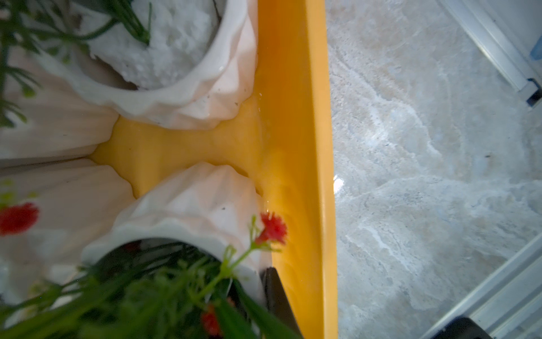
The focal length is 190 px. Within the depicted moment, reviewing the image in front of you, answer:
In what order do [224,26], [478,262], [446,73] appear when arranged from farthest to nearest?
[478,262], [446,73], [224,26]

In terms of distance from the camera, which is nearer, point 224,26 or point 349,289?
point 224,26

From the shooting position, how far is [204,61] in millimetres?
71

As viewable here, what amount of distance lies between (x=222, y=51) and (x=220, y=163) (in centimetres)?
10.6

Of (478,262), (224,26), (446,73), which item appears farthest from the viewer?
(478,262)

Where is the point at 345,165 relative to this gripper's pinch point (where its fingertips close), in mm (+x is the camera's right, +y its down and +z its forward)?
(75, -54, 76)

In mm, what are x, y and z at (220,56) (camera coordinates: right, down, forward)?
(-15, -40, 72)

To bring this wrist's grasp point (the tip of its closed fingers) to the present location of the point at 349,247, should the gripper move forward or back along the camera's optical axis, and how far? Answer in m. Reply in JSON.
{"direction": "forward", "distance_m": 0.090}

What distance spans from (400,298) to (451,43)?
222 millimetres

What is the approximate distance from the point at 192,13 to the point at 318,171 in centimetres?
8.4

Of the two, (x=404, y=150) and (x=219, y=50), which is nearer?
(x=219, y=50)

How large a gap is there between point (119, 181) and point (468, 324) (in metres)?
0.37

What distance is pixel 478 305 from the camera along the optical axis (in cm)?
19.6

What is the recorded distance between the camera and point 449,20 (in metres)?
0.15

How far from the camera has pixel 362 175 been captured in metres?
0.17

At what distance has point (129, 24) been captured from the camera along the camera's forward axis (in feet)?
0.26

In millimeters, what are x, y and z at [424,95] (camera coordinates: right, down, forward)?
(138, -58, 161)

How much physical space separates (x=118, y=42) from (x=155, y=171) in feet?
0.36

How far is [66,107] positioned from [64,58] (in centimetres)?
5.9

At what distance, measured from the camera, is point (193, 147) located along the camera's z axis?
168 mm

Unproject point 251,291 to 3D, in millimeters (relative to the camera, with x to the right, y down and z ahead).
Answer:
(-4, 42, 71)

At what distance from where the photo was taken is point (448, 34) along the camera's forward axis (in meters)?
0.15

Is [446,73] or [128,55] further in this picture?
[446,73]

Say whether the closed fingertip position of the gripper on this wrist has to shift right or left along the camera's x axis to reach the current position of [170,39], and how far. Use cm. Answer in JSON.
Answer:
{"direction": "left", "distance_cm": 3.9}

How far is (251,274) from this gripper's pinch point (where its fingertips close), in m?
0.03

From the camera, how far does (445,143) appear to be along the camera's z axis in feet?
0.55

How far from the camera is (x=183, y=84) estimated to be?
0.07 metres
